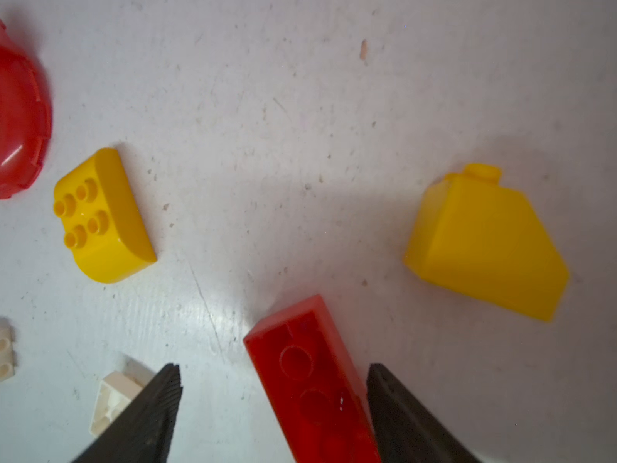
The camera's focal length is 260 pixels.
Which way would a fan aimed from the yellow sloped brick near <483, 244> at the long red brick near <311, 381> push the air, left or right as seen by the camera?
left

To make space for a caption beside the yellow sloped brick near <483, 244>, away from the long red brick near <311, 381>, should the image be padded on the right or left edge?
right

